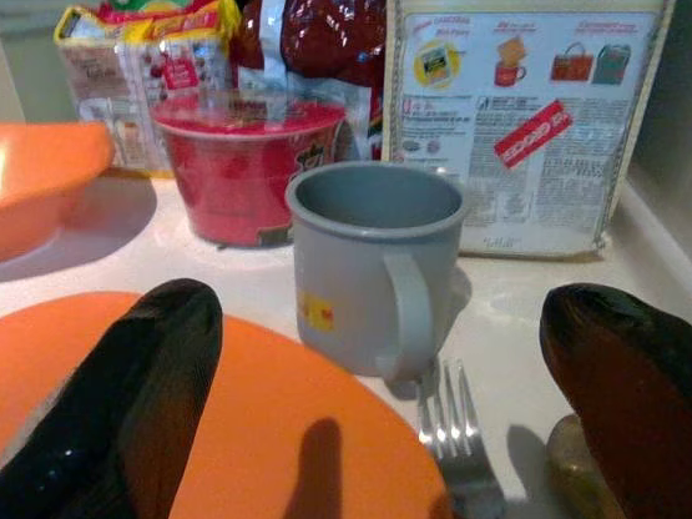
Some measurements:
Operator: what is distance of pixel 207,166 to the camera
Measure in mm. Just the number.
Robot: 309
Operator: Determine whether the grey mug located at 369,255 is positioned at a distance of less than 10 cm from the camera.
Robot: Nope
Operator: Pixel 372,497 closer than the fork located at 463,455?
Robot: Yep
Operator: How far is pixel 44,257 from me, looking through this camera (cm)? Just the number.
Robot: 32.3
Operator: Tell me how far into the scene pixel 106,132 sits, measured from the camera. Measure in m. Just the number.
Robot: 0.375
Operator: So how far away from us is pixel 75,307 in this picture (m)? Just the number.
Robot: 0.246
